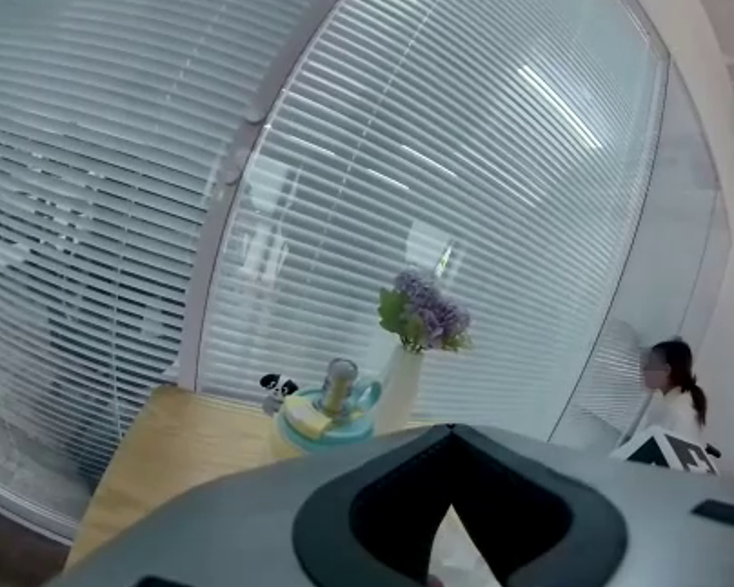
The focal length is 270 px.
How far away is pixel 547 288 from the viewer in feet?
1.92

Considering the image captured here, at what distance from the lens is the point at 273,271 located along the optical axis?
0.46 metres

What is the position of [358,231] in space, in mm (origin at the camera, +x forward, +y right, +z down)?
(473, -16, -105)

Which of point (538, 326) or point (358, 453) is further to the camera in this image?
point (538, 326)

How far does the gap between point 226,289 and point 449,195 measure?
16.62 inches

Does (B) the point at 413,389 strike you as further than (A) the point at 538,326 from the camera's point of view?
No

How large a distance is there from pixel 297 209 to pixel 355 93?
216 millimetres

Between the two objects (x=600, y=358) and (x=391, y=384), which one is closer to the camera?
(x=391, y=384)

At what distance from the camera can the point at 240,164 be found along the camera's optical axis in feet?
1.32

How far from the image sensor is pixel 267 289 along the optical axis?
466 mm

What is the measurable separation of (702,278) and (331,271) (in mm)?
2007

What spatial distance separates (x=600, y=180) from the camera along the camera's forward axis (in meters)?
0.54

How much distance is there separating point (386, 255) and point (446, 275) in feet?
0.42

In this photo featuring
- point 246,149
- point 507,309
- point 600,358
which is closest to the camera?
point 246,149

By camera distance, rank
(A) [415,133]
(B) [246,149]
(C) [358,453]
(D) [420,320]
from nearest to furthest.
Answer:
(C) [358,453]
(D) [420,320]
(B) [246,149]
(A) [415,133]

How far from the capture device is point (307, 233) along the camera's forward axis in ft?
1.50

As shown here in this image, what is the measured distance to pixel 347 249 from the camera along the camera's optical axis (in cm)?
47.7

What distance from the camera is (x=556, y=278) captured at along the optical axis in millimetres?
585

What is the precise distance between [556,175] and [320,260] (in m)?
0.57

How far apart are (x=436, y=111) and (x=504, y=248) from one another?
1.023 ft

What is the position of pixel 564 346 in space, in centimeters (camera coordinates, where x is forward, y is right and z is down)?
(64.7, 56.1, 15.9)

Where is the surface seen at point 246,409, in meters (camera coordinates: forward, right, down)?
(0.466, -0.217, 0.197)

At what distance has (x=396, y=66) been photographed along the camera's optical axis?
406 millimetres
